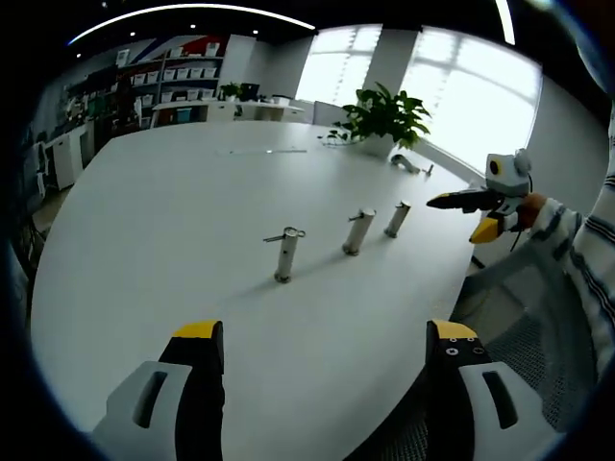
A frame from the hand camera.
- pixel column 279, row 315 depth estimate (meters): 0.18
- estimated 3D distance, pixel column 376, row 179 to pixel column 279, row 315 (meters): 0.51
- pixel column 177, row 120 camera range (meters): 3.17
